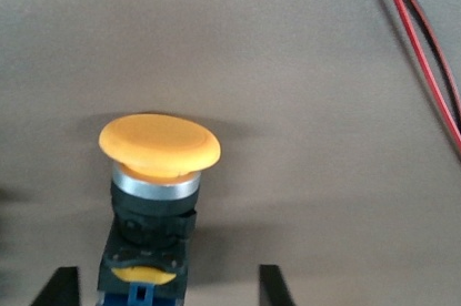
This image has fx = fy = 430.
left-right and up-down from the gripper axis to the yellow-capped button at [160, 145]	Left 0.001 meters, up 0.058 meters
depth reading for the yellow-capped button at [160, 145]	0.132 meters
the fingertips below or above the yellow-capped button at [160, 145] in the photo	Below
